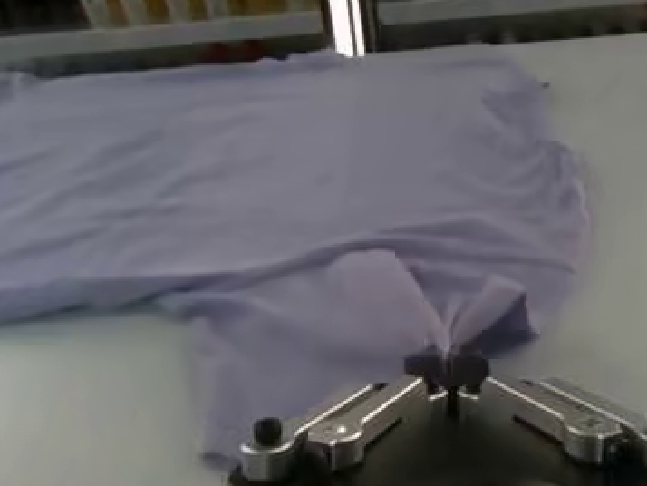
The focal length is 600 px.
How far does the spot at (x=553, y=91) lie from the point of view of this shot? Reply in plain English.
The distance from the camera to the spot at (x=553, y=91) is 0.527 meters.

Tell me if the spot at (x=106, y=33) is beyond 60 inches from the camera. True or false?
false

